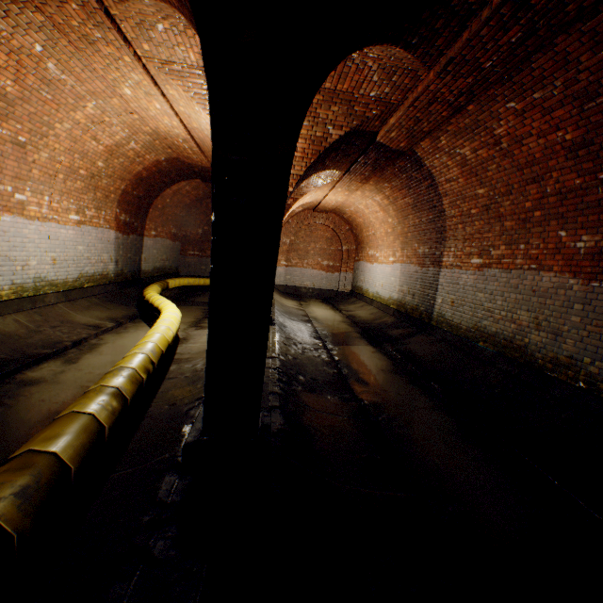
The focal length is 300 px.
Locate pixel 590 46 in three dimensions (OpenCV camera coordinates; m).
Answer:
(3.13, -2.76, 3.27)

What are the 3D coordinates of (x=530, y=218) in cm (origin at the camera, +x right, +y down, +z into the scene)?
(408, -148, 536)

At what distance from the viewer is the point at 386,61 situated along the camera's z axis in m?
4.03

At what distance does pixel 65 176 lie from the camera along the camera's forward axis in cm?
681

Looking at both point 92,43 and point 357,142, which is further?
point 357,142

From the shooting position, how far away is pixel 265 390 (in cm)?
368

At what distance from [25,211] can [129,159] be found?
10.7 feet

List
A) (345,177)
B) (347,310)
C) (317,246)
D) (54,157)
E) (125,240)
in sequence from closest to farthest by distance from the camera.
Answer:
(54,157) → (345,177) → (125,240) → (347,310) → (317,246)

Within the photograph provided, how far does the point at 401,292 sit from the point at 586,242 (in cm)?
624

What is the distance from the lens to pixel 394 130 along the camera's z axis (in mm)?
5789

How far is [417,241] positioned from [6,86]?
972 centimetres

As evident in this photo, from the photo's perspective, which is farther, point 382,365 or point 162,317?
point 382,365

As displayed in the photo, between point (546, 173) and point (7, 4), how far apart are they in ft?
25.4

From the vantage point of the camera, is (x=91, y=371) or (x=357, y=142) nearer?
(x=91, y=371)

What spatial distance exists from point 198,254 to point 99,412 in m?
15.2

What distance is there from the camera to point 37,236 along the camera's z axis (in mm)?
6367

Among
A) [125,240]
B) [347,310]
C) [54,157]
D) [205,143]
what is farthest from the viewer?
[347,310]

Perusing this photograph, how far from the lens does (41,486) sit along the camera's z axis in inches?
68.1

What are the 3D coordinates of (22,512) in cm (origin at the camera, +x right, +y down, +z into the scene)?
(-146, 110, 157)

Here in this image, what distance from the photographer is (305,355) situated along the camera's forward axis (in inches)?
241

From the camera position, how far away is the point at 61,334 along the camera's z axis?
589 cm

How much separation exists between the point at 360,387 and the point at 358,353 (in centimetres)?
209

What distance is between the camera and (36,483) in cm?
171
